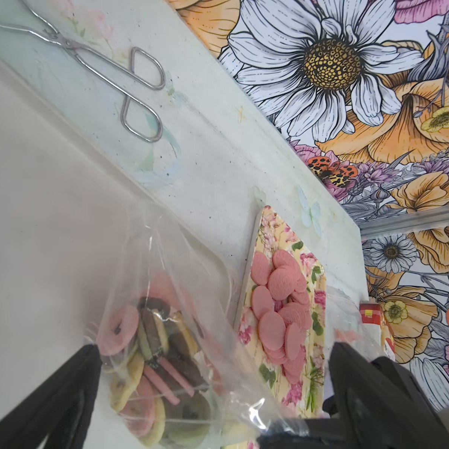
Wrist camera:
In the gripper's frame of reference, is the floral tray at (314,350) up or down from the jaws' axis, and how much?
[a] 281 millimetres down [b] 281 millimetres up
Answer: a
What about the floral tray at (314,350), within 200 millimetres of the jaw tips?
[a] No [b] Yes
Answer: a
